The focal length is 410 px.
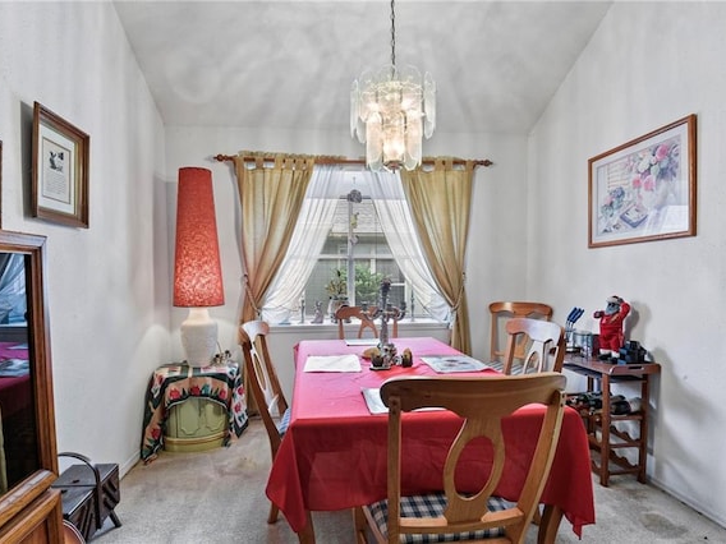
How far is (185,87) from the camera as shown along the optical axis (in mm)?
3075

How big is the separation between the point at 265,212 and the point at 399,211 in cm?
117

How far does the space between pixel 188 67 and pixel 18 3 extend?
1377 millimetres

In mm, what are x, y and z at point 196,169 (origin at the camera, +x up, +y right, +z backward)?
(766, -1243, -3020)

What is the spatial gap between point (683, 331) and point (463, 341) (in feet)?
5.36

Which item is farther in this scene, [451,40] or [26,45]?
[451,40]

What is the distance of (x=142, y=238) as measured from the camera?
2917 millimetres

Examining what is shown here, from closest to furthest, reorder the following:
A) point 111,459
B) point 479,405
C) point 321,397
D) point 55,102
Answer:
point 479,405
point 321,397
point 55,102
point 111,459

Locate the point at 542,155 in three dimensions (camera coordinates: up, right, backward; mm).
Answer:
(1026, 1570, -3660)

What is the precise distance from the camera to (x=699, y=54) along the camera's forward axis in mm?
2204

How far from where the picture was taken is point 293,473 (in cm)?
127

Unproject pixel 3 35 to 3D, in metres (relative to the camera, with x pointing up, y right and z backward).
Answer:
(0.91, -1.38, -1.54)

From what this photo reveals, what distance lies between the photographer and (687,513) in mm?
2156

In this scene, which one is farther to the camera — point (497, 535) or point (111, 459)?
point (111, 459)

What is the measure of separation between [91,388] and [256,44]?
8.02 ft

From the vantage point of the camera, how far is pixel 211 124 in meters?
3.41

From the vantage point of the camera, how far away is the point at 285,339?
3531 millimetres

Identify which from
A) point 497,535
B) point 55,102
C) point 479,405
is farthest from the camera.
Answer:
point 55,102

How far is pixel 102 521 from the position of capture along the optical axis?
181cm

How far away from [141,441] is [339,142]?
9.04ft

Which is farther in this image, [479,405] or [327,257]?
[327,257]

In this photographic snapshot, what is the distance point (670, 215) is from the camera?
7.82 feet

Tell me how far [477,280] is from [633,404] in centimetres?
158
